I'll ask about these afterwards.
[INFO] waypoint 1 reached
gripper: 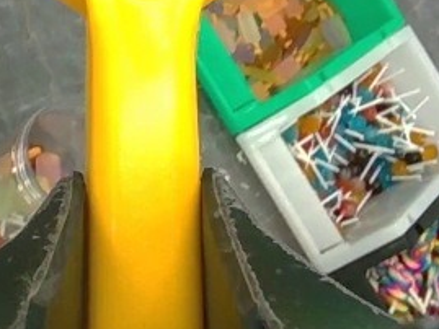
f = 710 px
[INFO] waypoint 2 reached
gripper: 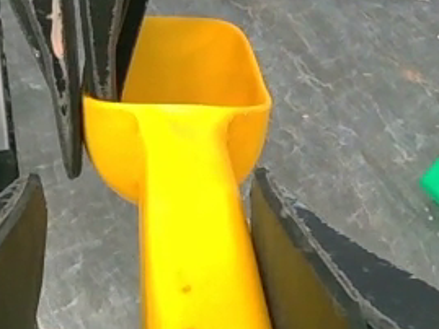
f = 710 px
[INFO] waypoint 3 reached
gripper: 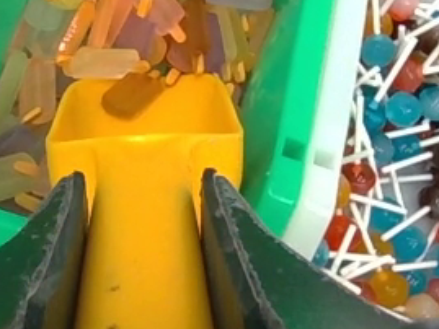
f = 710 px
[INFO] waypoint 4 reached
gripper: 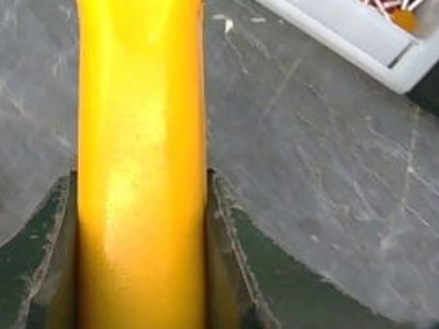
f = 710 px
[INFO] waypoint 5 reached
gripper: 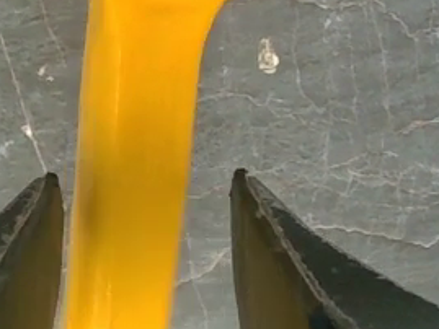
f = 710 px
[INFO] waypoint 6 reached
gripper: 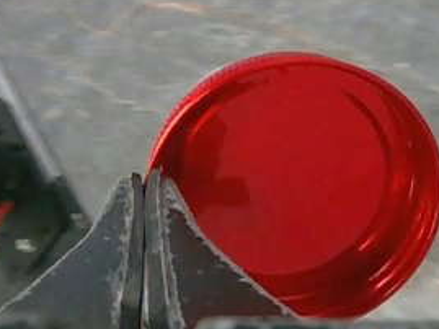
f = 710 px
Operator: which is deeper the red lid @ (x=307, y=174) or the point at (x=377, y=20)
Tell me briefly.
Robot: It would be the point at (x=377, y=20).
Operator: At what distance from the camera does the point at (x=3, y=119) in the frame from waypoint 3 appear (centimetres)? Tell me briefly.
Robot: About 25.2 cm.
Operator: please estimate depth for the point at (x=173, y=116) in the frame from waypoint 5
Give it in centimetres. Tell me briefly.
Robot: Somewhere near 15.7 cm.
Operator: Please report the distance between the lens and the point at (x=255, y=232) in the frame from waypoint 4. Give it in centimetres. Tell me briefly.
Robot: I'd say 11.3 cm.
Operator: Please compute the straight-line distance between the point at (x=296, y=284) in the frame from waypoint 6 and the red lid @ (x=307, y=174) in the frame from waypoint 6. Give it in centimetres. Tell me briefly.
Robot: The distance is about 2.6 cm.
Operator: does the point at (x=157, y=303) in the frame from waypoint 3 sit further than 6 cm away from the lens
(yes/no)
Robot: yes
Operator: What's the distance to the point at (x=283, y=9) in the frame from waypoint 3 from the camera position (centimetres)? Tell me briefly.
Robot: Somewhere near 27.5 cm.
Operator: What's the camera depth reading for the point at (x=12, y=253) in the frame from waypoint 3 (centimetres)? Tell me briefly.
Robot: That's 10.1 cm.
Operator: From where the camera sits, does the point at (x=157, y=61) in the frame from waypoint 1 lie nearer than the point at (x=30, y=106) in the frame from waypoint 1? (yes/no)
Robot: yes
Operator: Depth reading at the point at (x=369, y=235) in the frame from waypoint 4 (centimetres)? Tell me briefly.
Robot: Estimated at 38.6 cm.
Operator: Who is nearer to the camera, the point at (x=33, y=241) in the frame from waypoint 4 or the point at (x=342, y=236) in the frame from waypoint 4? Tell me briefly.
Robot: That would be the point at (x=33, y=241) in the frame from waypoint 4.
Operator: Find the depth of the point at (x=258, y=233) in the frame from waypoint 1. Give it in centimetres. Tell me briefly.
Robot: Its depth is about 11.4 cm.
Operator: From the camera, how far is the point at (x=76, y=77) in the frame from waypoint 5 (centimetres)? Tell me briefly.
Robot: About 18.7 cm from the camera.
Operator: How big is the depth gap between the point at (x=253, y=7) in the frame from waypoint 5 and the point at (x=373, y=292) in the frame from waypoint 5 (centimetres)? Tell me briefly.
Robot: 10.6 cm.
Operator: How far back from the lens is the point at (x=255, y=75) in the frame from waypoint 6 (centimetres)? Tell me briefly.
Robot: Depth: 14.7 cm.
